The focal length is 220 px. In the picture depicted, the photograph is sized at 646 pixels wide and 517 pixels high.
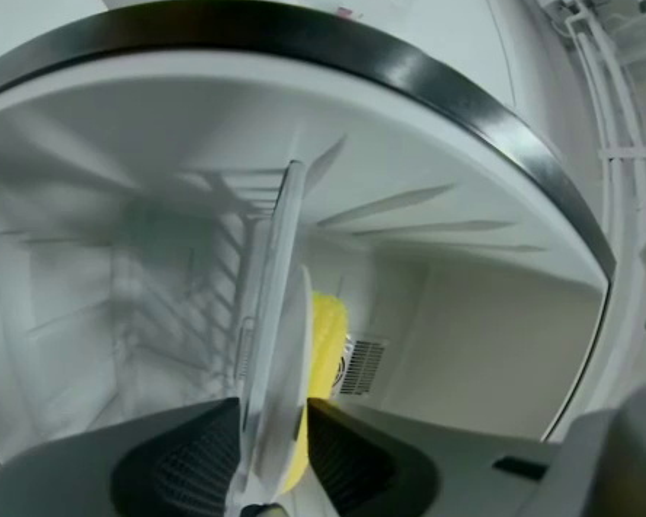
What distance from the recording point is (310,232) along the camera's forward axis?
25.7cm

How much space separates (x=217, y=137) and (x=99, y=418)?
0.304 m

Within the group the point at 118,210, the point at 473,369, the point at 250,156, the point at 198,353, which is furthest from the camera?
the point at 198,353

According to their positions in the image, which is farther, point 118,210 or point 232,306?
point 232,306

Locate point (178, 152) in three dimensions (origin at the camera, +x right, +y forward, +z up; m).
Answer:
(-0.056, 0.075, 0.046)

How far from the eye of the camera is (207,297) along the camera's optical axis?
0.757ft

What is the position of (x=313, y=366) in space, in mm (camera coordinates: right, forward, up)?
(-4, 122, -64)

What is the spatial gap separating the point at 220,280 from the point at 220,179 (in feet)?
0.516

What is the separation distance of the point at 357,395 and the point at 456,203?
310 mm

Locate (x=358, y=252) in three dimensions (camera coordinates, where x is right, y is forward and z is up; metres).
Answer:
(0.044, 0.276, 0.007)

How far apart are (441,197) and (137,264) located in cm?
28.8

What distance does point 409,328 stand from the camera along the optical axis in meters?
0.303

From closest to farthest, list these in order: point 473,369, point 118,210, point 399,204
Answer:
point 399,204 < point 118,210 < point 473,369

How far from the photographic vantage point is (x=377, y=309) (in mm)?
290

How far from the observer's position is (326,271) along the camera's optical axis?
26.8cm

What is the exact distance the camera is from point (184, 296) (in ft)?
0.732

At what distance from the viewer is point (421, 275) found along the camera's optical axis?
30.1 centimetres

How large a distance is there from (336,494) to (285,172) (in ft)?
0.435

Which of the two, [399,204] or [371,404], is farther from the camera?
[371,404]

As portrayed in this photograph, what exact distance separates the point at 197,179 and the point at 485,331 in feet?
0.938

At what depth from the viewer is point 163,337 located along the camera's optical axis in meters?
0.218

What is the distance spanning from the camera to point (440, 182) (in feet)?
0.244

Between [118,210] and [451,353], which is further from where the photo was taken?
[451,353]
